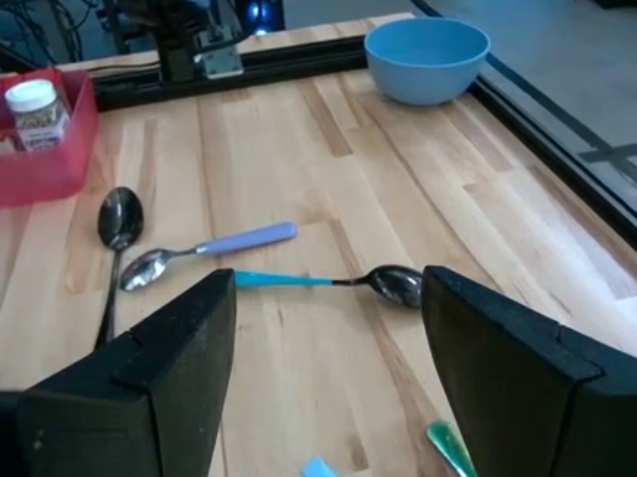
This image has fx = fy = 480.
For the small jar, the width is 50 mm.
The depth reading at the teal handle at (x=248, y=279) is 396 mm.
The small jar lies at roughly 467 mm from the camera.
